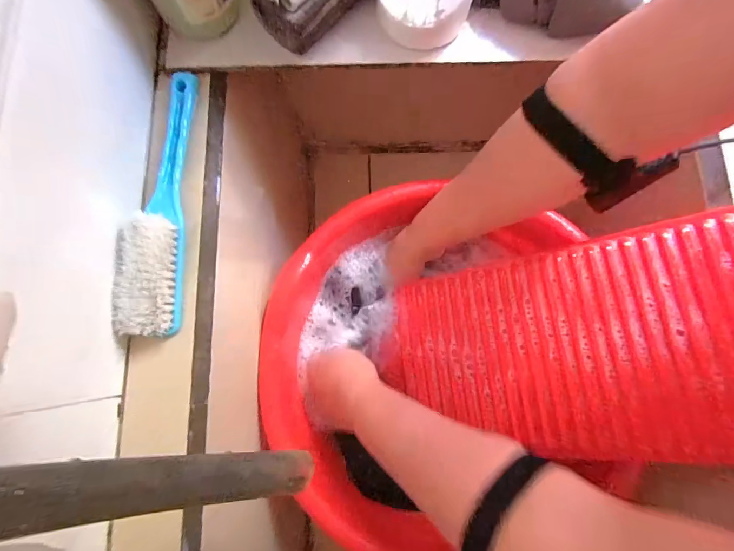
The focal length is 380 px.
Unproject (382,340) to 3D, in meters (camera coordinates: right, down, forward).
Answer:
(0.019, 0.079, 0.461)

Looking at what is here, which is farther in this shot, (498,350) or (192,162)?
(498,350)

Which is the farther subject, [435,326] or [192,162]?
[435,326]

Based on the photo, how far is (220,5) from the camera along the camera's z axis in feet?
1.043

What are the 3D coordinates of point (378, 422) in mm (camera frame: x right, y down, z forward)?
(10, 133, 343)

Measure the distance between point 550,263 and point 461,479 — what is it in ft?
0.704

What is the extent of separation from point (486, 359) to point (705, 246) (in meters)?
0.204

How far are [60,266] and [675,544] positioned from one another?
41.1 centimetres

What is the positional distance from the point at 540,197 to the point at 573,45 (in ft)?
0.502

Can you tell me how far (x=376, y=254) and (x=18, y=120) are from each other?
0.327m

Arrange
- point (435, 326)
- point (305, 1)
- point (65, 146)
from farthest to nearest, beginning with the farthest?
1. point (435, 326)
2. point (305, 1)
3. point (65, 146)

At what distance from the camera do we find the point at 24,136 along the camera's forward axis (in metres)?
0.255

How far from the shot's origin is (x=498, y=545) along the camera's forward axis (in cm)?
23.2

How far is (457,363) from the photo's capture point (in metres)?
0.400

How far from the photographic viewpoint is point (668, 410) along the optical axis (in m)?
0.299

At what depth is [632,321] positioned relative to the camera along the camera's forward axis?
32.6 cm

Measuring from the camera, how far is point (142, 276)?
28.1 centimetres

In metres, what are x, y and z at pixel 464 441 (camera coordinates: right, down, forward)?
(0.077, 0.131, 0.299)

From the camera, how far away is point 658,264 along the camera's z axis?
32.2cm

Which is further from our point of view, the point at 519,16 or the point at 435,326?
the point at 435,326

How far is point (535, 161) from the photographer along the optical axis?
0.973 ft

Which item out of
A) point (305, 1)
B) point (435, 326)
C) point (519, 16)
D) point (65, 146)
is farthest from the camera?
point (435, 326)

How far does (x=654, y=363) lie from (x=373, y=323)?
0.271m
